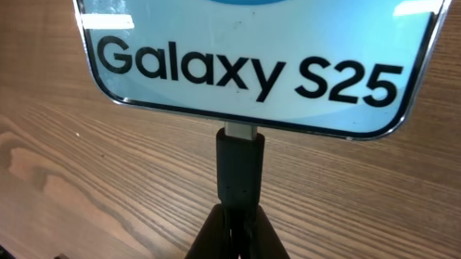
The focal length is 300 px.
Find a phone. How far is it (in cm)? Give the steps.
Pixel: (264, 33)
Edges: (83, 40), (435, 40)
Span in pixels = 435 − 83 = 352 px
True span ≈ 7.1 cm
Depth = focal length × true span ÷ span in pixels = 300 × 7.1 ÷ 352 = 6.1 cm
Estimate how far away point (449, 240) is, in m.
0.232
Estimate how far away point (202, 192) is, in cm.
34.6
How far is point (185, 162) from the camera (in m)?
0.361
